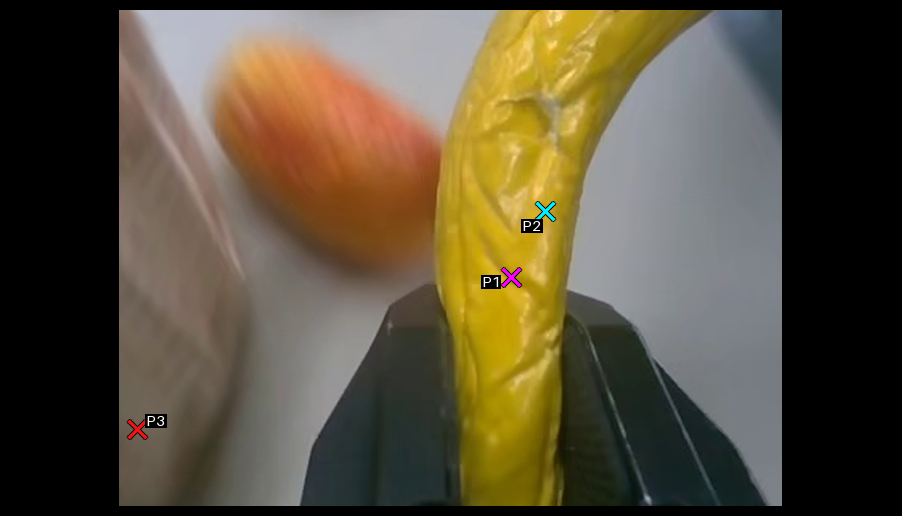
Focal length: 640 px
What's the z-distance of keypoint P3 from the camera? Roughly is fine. 145 millimetres
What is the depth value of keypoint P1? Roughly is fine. 75 millimetres
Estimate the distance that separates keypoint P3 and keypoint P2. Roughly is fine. 118 millimetres
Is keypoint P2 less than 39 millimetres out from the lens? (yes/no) no
